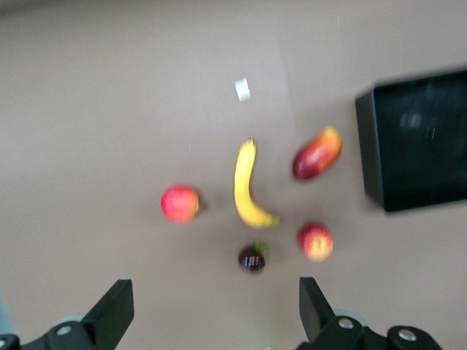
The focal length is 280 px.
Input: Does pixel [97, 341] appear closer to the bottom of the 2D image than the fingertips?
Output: Yes.
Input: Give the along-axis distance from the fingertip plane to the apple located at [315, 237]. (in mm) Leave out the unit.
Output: 393
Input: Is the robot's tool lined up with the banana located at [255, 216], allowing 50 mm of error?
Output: No.
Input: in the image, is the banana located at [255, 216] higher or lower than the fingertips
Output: Higher.
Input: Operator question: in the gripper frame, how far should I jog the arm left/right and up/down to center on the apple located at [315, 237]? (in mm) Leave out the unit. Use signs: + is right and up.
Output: 169, -91
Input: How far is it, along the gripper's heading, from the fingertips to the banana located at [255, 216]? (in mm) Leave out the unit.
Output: 430
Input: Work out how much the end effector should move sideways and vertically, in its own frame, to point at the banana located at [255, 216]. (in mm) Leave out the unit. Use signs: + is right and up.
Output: 52, -57
